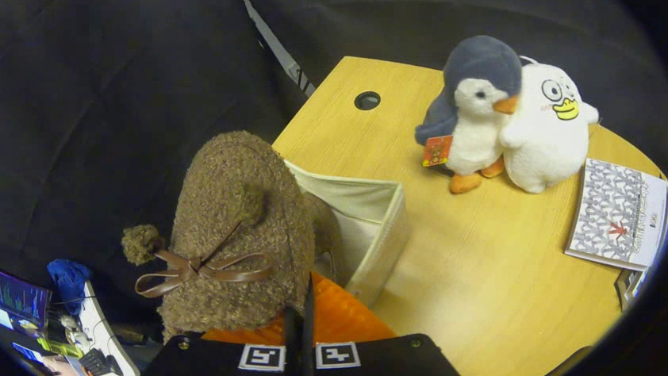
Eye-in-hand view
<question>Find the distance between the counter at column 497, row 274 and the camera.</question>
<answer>30.1 cm.</answer>
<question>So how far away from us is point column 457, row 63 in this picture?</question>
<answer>22.5 cm.</answer>
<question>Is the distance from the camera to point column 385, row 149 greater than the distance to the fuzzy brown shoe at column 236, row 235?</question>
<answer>Yes.</answer>
